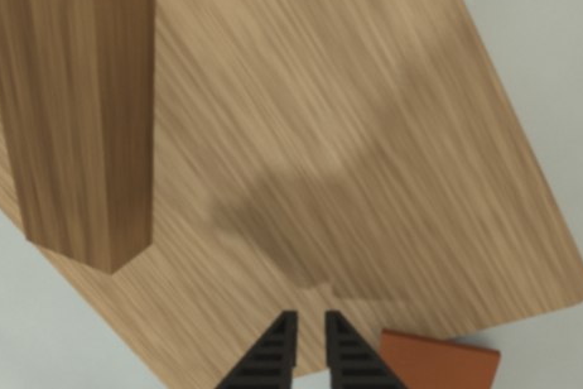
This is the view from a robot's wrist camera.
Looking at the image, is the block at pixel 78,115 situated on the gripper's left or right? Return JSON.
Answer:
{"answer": "left"}
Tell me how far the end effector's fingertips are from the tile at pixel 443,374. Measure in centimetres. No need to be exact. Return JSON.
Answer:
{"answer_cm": 6}
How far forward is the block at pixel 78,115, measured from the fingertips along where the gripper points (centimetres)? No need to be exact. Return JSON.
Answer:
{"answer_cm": 1}
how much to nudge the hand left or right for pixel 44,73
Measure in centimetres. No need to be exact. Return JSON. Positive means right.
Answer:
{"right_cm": -8}
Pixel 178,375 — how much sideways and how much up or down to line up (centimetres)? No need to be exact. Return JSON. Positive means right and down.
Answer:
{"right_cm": -8, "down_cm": 8}
